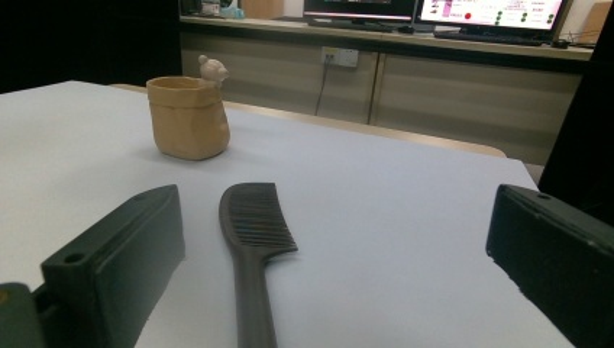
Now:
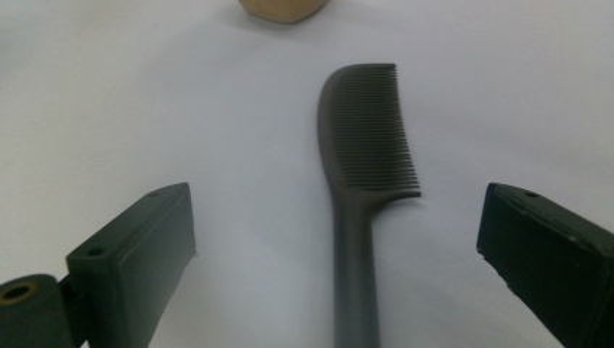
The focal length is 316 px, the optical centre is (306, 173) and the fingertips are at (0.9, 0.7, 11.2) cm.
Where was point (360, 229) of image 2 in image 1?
[258, 271]
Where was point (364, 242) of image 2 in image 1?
[261, 280]
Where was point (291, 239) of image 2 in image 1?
[197, 288]
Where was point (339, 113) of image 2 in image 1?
[236, 207]
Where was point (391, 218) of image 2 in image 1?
[277, 267]
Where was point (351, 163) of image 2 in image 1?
[246, 233]
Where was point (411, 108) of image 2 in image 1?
[287, 206]
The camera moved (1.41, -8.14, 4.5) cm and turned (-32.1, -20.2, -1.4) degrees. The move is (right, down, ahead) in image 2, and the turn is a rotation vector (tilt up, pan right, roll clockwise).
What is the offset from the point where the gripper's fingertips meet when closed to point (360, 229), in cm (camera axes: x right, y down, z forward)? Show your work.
Match in image 1: (258, 271)
Lens distortion: small
Corrected for the turn = (258, 271) rotated by (32.1, 20.2, 1.4) degrees = (374, 87)
Disparity in y = 87 - 229 = -142 px
Pixels from centre = 87 - 173 = -86 px
Depth = (focal length × move down - pixels from centre × move ahead) / disparity = (316 × (-8.14) - (-86) × 4.5) / (-142) = (-2572.24 - (-387)) / (-142) = -2185.24 / (-142) = 15.4 cm
Right of the camera = (x - centre x) × depth / focal length = (360 - 306) × 15.4 / 316 = 2.6 cm
Down from the camera = (y - centre y) × depth / focal length = (229 - 173) × 15.4 / 316 = 2.7 cm
From the fingertips = (right, down, depth) - fingertips = (2.6, 2.7, 15.4) - (0.9, 0.7, 11.2) = (1.7, 2.0, 4.2) cm
Would closing now pinch that exact spot? no
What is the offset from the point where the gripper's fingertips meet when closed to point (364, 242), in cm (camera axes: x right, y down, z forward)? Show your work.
Match in image 1: (261, 280)
Lens distortion: small
Corrected for the turn = (261, 280) rotated by (32.1, 20.2, 1.4) degrees = (376, 96)
Disparity in y = 96 - 242 = -146 px
Pixels from centre = 96 - 173 = -77 px
Depth = (focal length × move down - pixels from centre × move ahead) / disparity = (316 × (-8.14) - (-77) × 4.5) / (-146) = (-2572.24 - (-346.5)) / (-146) = -2225.74 / (-146) = 15.2 cm
Right of the camera = (x - centre x) × depth / focal length = (364 - 306) × 15.2 / 316 = 2.8 cm
Down from the camera = (y - centre y) × depth / focal length = (242 - 173) × 15.2 / 316 = 3.3 cm
From the fingertips = (right, down, depth) - fingertips = (2.8, 3.3, 15.2) - (0.9, 0.7, 11.2) = (1.9, 2.6, 4.0) cm
Would closing now pinch that exact spot? no
